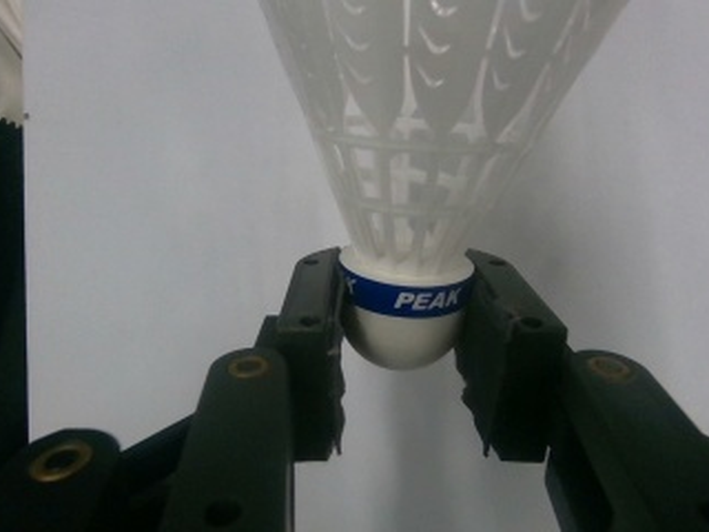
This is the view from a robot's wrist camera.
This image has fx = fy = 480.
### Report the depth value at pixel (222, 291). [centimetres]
About 17.8 centimetres from the camera.

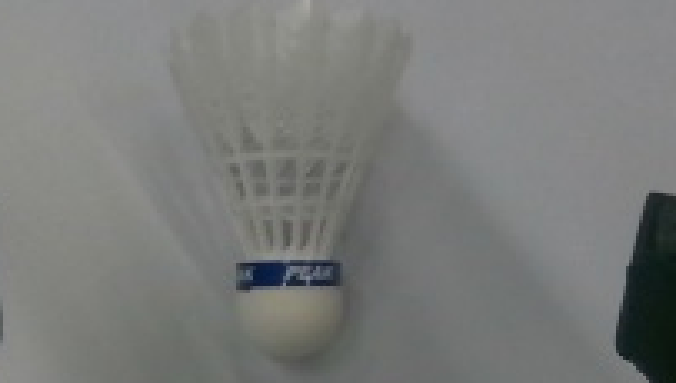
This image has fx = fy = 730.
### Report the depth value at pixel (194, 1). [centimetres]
About 22.5 centimetres from the camera.

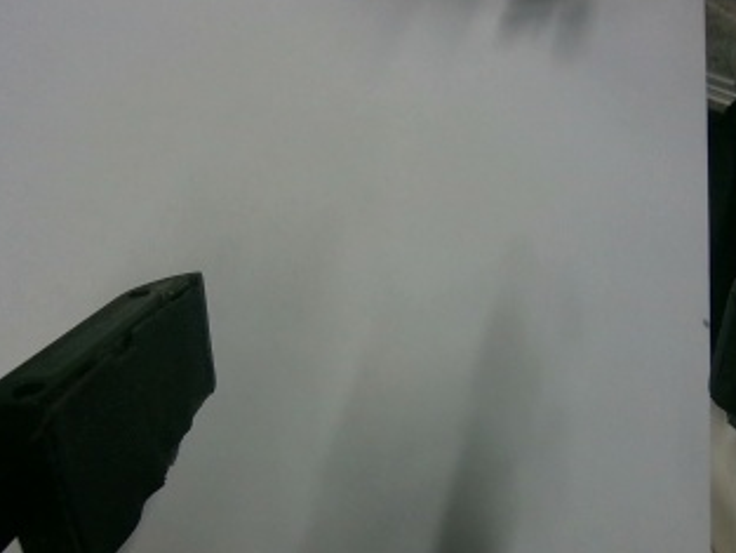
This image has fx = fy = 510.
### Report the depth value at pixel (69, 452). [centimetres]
About 6.1 centimetres from the camera.

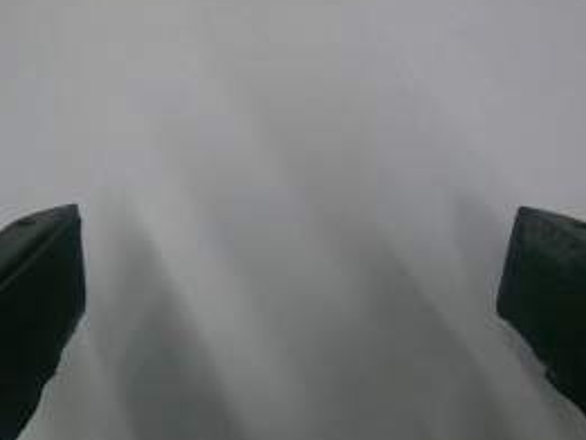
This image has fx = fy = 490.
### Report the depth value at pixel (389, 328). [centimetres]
About 11.8 centimetres from the camera.

